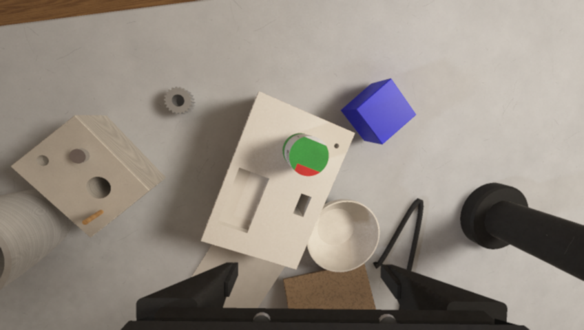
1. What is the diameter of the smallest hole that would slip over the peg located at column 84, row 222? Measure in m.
0.004 m.
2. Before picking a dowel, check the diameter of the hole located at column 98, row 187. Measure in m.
0.020 m.
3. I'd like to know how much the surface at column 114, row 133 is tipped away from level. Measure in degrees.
90°.
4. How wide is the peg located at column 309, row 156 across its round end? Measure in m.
0.032 m.
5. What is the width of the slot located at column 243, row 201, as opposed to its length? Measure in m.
0.030 m.
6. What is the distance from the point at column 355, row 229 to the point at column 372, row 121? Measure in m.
0.145 m.
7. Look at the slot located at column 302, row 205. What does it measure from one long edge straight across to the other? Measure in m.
0.011 m.
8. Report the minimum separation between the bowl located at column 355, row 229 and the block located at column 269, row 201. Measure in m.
0.009 m.
